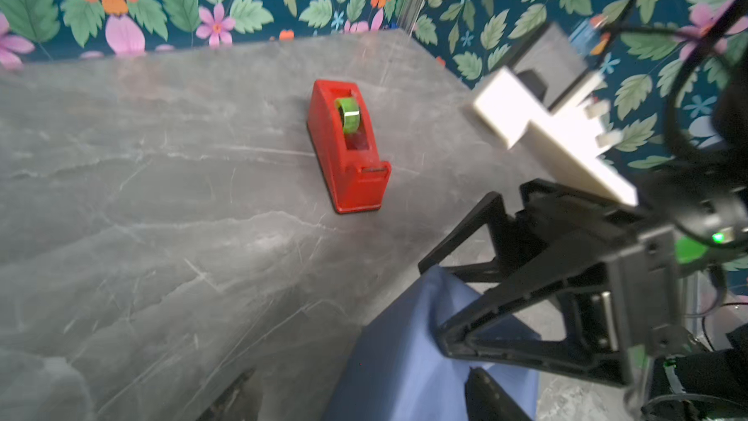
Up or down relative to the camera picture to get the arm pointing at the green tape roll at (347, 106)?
up
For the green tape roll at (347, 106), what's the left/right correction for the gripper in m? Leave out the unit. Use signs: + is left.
0.02
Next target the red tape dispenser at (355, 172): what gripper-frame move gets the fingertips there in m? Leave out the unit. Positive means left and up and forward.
0.01, 0.00, 0.22
